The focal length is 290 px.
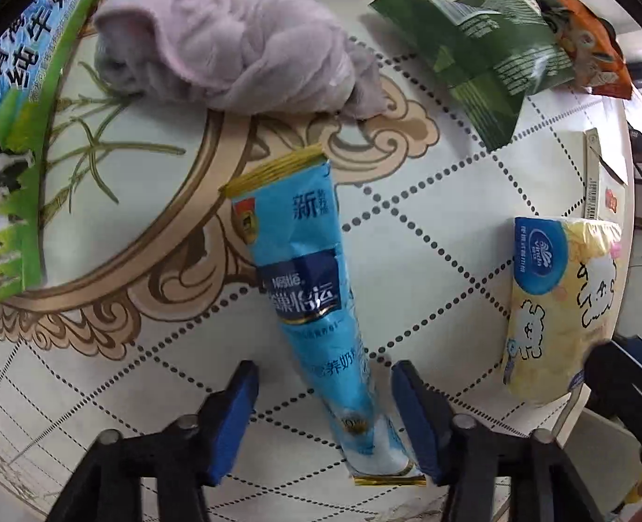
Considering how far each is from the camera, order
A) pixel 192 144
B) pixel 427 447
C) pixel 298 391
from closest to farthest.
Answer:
1. pixel 427 447
2. pixel 192 144
3. pixel 298 391

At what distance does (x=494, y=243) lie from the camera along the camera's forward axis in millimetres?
116

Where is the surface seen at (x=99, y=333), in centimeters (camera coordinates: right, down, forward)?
(-10.6, 3.1, 10.2)

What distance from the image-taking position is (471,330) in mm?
122

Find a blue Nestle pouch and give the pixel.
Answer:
(317,295)

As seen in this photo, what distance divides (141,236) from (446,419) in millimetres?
127

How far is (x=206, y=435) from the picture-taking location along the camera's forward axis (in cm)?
6.1

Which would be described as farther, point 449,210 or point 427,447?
point 449,210

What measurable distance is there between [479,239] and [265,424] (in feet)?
0.43

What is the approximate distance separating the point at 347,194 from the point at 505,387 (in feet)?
0.47

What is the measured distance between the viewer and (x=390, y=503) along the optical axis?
5.49 inches

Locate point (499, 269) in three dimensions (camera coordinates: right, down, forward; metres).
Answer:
(0.086, 0.002, 0.119)

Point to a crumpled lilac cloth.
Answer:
(238, 47)

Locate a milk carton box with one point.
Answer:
(0, 145)

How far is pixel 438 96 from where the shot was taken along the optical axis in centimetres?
10.3

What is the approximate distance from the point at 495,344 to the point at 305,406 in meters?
0.10

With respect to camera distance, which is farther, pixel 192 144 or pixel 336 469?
pixel 336 469

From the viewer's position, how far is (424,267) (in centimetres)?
11.4

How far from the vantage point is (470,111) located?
0.321ft

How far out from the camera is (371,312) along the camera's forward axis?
11.4cm
